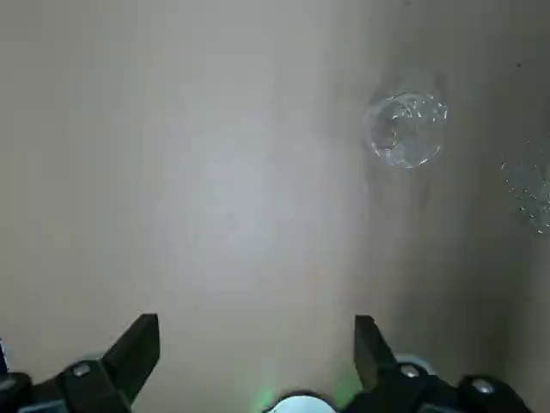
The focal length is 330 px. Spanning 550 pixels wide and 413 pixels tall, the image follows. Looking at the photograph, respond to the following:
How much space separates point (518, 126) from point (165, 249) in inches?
24.65

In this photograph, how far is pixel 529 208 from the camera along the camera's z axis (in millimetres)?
547

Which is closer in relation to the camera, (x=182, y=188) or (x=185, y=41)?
(x=185, y=41)

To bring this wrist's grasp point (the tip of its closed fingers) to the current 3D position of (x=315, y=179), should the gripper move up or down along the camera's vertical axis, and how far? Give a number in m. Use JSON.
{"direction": "up", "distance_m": 0.104}

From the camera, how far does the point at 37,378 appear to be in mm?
737

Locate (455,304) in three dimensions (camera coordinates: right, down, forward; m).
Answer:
(0.329, 0.170, 0.606)

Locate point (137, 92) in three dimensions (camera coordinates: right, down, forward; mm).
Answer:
(-228, -194, 542)

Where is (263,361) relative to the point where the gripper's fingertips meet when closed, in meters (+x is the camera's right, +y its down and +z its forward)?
(-0.018, 0.255, 0.520)

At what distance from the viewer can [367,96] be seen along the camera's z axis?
517mm

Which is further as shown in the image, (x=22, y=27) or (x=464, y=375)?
(x=464, y=375)

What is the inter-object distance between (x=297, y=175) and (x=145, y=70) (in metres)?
0.30

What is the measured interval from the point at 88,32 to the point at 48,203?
31.0cm

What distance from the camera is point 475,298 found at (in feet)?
1.97

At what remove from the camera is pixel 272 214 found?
58.4 centimetres

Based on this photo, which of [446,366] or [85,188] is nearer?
[85,188]

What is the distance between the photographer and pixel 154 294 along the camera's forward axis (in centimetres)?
65.1

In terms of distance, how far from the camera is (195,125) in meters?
0.55

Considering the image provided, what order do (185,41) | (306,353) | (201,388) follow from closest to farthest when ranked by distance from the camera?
1. (185,41)
2. (306,353)
3. (201,388)

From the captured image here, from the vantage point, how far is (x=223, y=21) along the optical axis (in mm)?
502

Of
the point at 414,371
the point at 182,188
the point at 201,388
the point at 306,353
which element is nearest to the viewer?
the point at 414,371

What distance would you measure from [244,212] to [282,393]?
1.319 feet

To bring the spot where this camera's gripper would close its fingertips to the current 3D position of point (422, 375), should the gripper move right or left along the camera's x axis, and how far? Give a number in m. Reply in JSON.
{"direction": "right", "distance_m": 0.050}

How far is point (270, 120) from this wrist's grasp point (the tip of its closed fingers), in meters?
0.43

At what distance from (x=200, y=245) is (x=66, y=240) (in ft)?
0.86

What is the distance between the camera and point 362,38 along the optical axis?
495 mm

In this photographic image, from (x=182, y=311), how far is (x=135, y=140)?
0.34 m

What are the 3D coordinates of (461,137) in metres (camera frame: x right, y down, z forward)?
(0.293, -0.117, 0.523)
